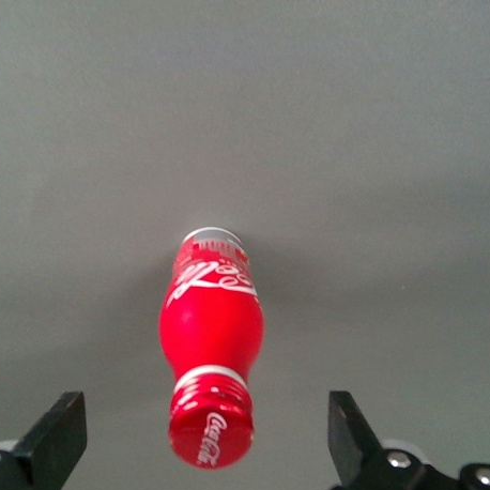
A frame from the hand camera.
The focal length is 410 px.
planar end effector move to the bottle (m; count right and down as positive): 0.002, -0.023
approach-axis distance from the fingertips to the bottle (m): 0.029
